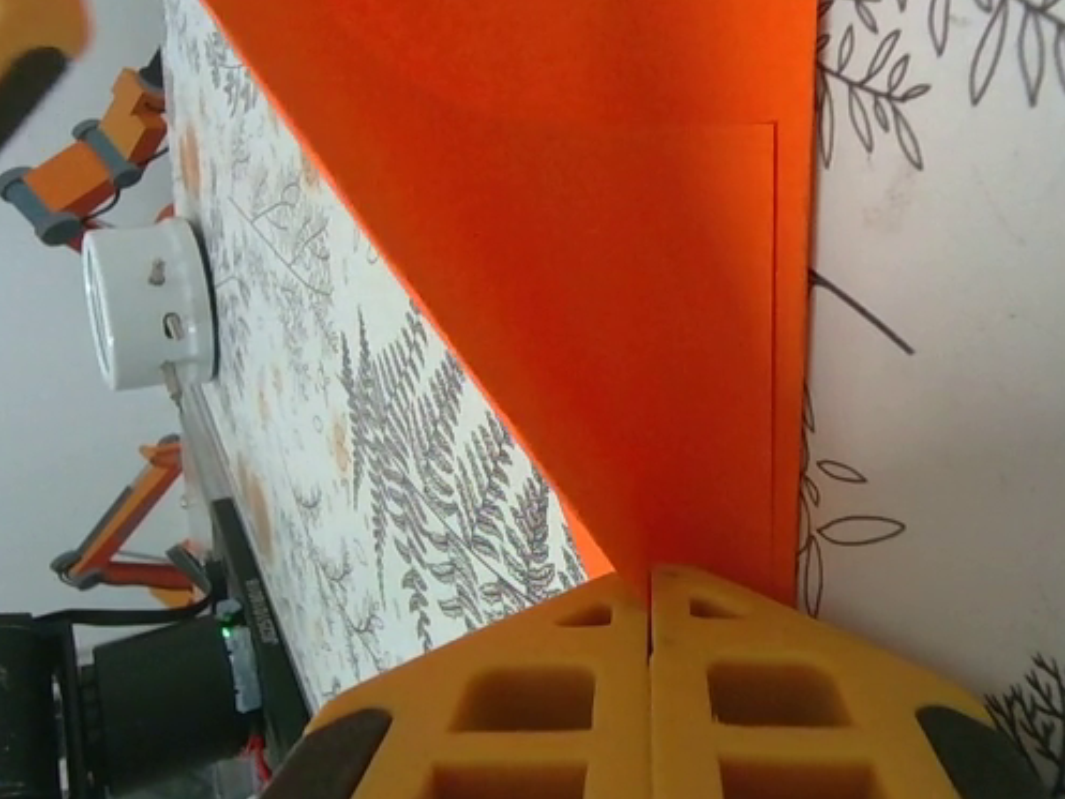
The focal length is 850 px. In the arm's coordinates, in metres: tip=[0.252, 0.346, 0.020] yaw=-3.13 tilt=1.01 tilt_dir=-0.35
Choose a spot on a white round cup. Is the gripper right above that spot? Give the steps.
White round cup: at (146, 307)
Spot straight below the gripper: (710, 592)
Gap right in the picture ≈ -0.383 m
Gap up in the picture ≈ -0.013 m (measured parallel to the ground, though from here the point appears above the landing spot)
Picture right, in the arm's axes = (cos(yaw), sin(yaw)) = (cos(-3.13), sin(-3.13)) = (-1.000, -0.012)
Picture up, in the arm's axes = (-sin(yaw), cos(yaw)) = (0.012, -1.000)
Move = gap right × picture right + gap up × picture up = -0.383 × (-1.000, -0.012) + (-0.013) × (0.012, -1.000) = (0.383, 0.018) m
New position = tip + move = (0.252, 0.346) + (0.383, 0.018) = (0.635, 0.364) m
Length of the move = √(0.383² + 0.018²) = 0.383 m
Lined up (within 0.02 m)? 0.383 ≥ 0.02, so no
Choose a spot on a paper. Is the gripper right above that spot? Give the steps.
Paper: at (581, 114)
Spot straight below the gripper: (710, 592)
Gap right in the picture ≈ 0.003 m
Gap up in the picture ≈ 0.053 m
Picture right, in the arm's axes = (cos(yaw), sin(yaw)) = (cos(-3.13), sin(-3.13)) = (-1.000, -0.012)
Picture up, in the arm's axes = (-sin(yaw), cos(yaw)) = (0.012, -1.000)
Move = gap right × picture right + gap up × picture up = 0.003 × (-1.000, -0.012) + 0.053 × (0.012, -1.000) = (-0.002, -0.053) m
New position = tip + move = (0.252, 0.346) + (-0.002, -0.053) = (0.250, 0.293) m
Length of the move = √((-0.002)² + (-0.053)²) = 0.053 m
Lined up (within 0.02 m)? 0.053 ≥ 0.02, so no
